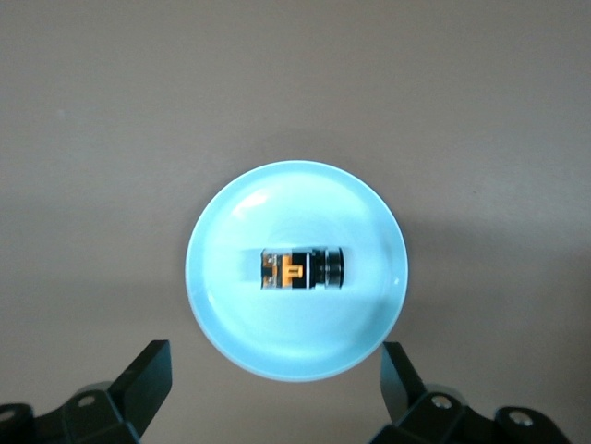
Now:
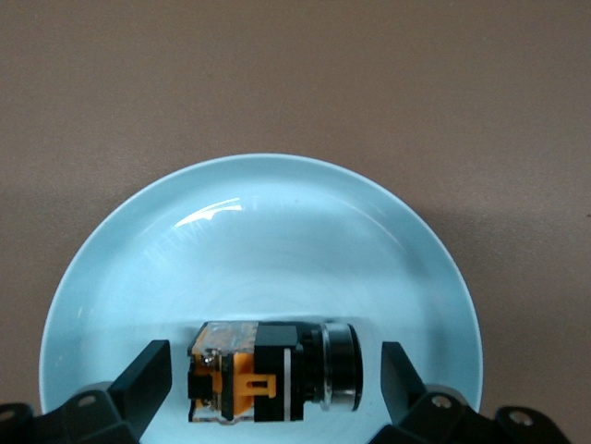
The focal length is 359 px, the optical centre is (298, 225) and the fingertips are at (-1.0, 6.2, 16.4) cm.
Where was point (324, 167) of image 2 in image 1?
[328, 168]
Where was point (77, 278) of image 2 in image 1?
[202, 225]
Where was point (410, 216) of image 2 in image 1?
[373, 196]
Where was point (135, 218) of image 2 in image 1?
[228, 196]
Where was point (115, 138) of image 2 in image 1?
[216, 151]
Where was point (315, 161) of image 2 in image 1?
[323, 164]
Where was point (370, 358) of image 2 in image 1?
[349, 265]
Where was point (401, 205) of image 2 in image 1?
[368, 189]
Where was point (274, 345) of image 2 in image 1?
[301, 252]
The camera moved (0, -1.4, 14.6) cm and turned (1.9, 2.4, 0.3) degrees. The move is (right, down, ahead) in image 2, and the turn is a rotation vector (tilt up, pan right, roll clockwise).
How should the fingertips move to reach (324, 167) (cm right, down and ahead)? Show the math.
In image 1: (328, 168)
Lens distortion: small, but the parallax is too slight for a reliable depth
Depth ≈ 15.1 cm
Right of the camera = (x - centre x) · depth / focal length = (324 - 298) · 15.1 / 359 = 1.1 cm
Down from the camera = (y - centre y) · depth / focal length = (167 - 225) · 15.1 / 359 = -2.4 cm
From the fingertips = (right, down, depth) - fingertips = (1.1, -2.4, 15.1) - (-1.0, 6.2, 16.4) = (2.1, -8.6, -1.3) cm
Between the fingers? no
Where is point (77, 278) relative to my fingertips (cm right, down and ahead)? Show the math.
In image 1: (202, 225)
Lens distortion: small
With the camera's turn undone = (202, 225) rotated by (-1.9, -2.4, -0.3) degrees = (186, 238)
Parallax in x = 186 - 77 = 109 px
Pixels from centre = 186 - 298 = -112 px
Depth = (focal length · move right - pixels from centre · move ahead) / parallax = (359 · 0 - (-112) · 14.6) / 109 = (0 - (-1635.2)) / 109 = 1635.2 / 109 = 15.0 cm
Right of the camera ≈ -9.4 cm
Down from the camera ≈ 2.2 cm
From the fingertips = (right, down, depth) - fingertips = (-9.4, 2.2, 15.0) - (-1.0, 6.2, 16.4) = (-8.4, -4.0, -1.4) cm
Between the fingers? no
